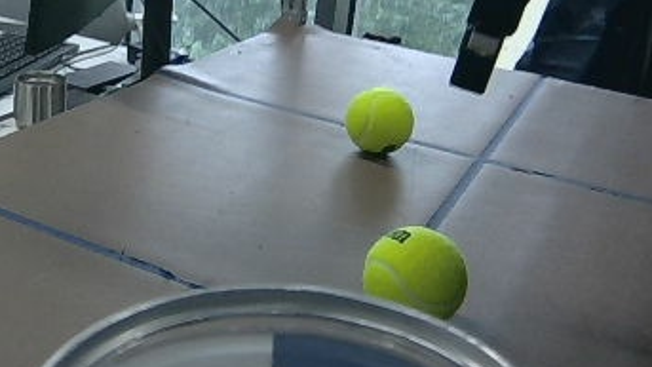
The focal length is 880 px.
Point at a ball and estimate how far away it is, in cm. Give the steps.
Location: (415, 267)
Edges: (368, 251), (466, 283)
Apparent size = sqrt((466 - 368)^2 + (283 - 251)^2) = 103 px
Physical size ≈ 6.5 cm
Depth = focal length * physical size / apparent size = 880 * 6.5 / 103 = 55.5 cm
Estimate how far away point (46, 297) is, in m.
0.590
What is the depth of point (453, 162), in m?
0.897
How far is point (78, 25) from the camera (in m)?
1.123
